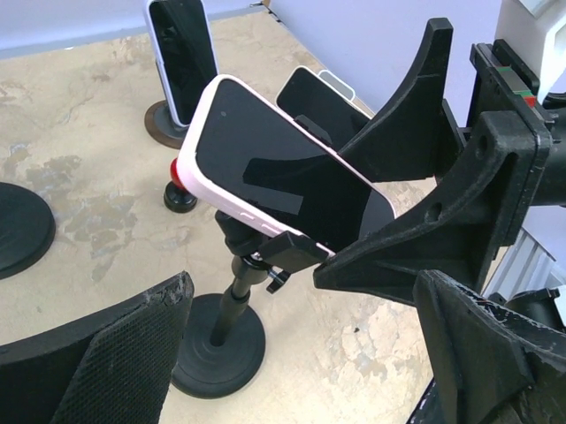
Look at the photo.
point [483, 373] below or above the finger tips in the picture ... below
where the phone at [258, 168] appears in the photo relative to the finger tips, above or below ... above
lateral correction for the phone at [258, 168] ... left
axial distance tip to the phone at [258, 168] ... 6 centimeters
